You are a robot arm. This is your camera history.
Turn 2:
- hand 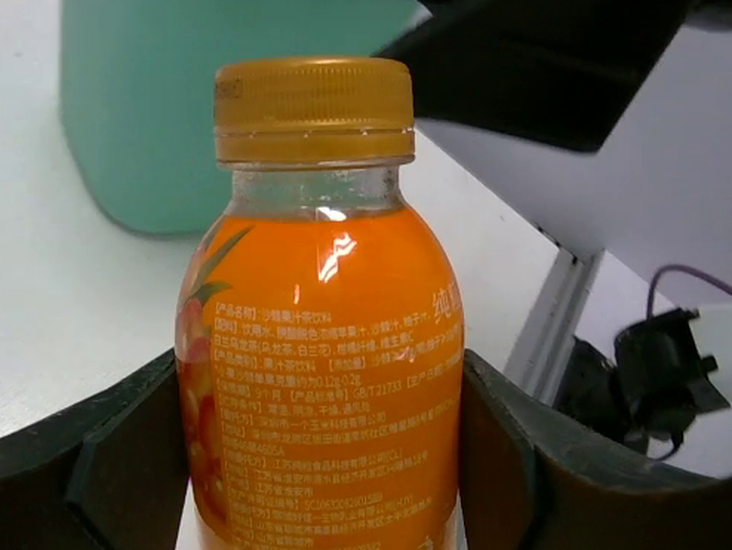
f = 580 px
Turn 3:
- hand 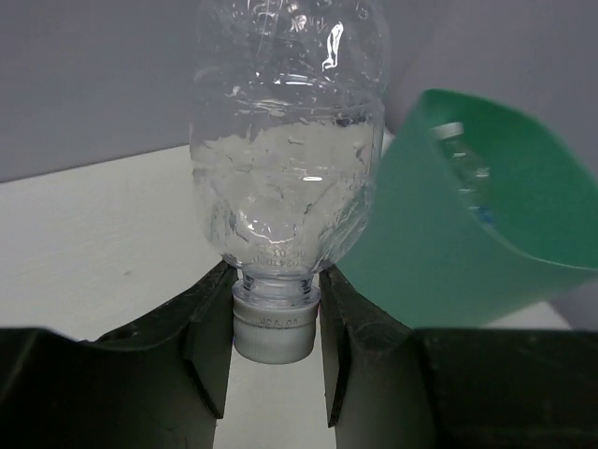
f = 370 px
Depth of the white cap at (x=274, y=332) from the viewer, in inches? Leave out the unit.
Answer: 4.1
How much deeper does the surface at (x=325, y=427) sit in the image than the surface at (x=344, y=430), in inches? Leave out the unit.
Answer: 12.2
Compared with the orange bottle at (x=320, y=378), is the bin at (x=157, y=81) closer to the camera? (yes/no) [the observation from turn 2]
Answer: No.
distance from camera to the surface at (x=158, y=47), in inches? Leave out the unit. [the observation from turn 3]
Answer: 15.9
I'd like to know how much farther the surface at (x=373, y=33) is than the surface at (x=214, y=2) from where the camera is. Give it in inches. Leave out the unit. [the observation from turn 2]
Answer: 2.5
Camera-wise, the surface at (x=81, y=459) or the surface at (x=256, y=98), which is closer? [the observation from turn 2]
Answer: surface at (x=81, y=459)
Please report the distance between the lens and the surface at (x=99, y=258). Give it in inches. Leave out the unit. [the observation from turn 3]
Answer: 16.1
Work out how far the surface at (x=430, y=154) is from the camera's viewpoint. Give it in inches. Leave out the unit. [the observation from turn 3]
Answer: 12.2
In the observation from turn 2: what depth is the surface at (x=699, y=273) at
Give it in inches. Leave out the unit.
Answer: 29.0
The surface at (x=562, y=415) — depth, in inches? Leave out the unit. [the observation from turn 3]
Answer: 1.1
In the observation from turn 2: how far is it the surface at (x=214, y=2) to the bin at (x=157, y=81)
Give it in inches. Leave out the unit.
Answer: 2.6
